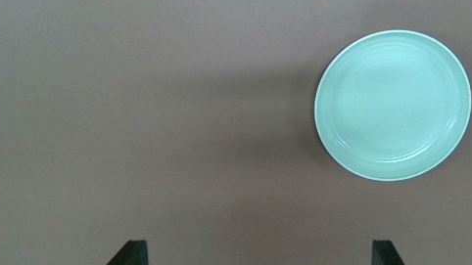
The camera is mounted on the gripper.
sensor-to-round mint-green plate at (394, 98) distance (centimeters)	49
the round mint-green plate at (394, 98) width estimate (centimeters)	20
